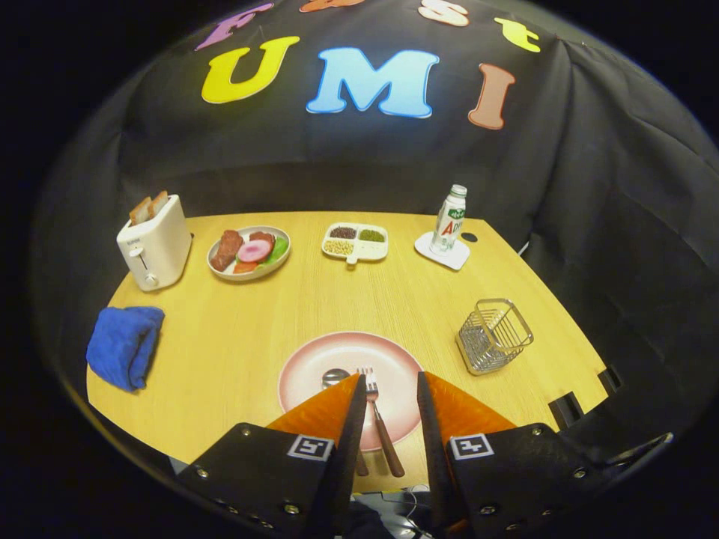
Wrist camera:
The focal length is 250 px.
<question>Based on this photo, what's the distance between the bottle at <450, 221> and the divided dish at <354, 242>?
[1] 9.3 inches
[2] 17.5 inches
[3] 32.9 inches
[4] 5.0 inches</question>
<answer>[1] 9.3 inches</answer>
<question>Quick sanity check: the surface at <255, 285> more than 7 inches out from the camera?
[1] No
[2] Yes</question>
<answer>[2] Yes</answer>
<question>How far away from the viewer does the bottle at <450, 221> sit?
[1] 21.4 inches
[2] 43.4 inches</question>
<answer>[1] 21.4 inches</answer>
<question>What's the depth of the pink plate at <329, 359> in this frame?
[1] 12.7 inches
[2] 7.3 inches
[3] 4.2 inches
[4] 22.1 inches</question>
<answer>[1] 12.7 inches</answer>
